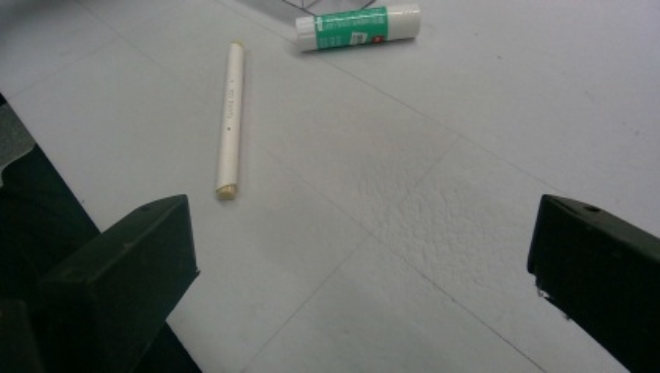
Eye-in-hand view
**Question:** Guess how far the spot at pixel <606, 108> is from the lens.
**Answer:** 22.3 cm.

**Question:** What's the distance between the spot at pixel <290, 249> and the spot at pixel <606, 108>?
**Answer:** 22.7 cm.

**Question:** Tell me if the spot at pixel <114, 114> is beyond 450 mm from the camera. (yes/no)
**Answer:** No.

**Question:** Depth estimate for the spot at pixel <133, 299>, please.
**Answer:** 6.5 cm.

